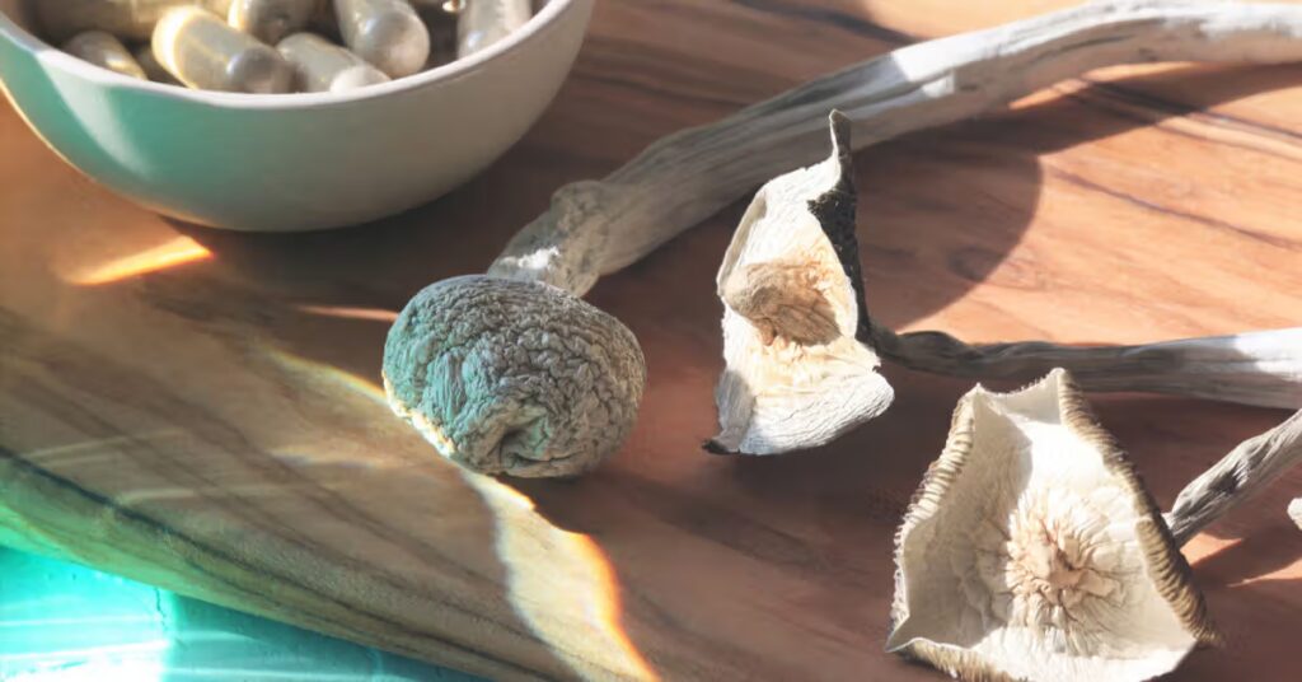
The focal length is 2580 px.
**Question:** Work out how far the dried mushroom cap @ column 796, row 316 is from the camera's viewpoint.
**Answer:** 32.7 cm.

**Question:** In this picture, how far from the camera is pixel column 1085, row 536?
**Answer:** 29.8 cm.

**Question:** Tell me how far into the scene the capsule @ column 326, row 65 sits, measured from the camera.
**Answer:** 34.3 cm.

**Question:** How far apart are pixel column 1085, row 536 and the capsule @ column 326, row 65 in real space, point to point?
**Answer:** 11.9 cm.

